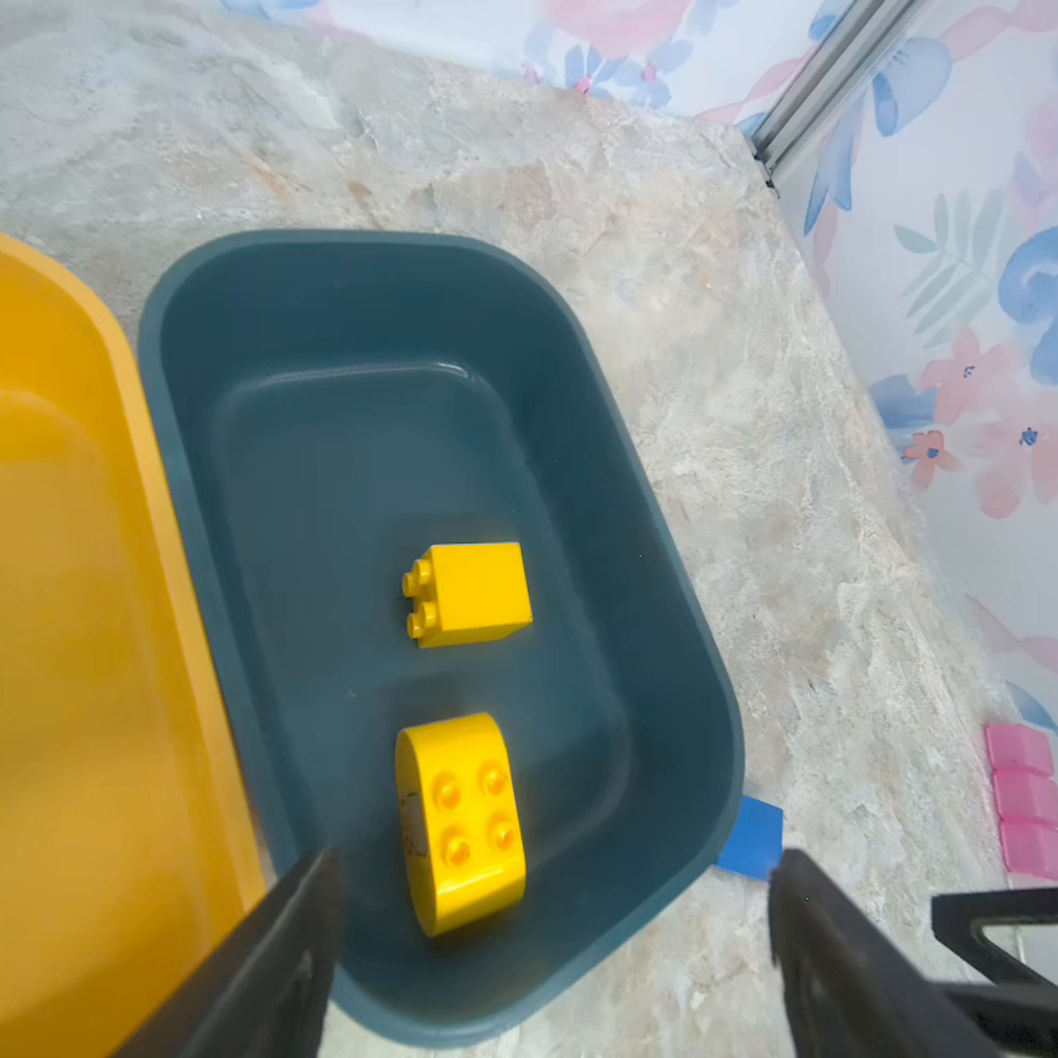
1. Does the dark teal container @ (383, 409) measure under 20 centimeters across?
Yes.
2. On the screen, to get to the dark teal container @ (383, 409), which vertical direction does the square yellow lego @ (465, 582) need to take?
Up.
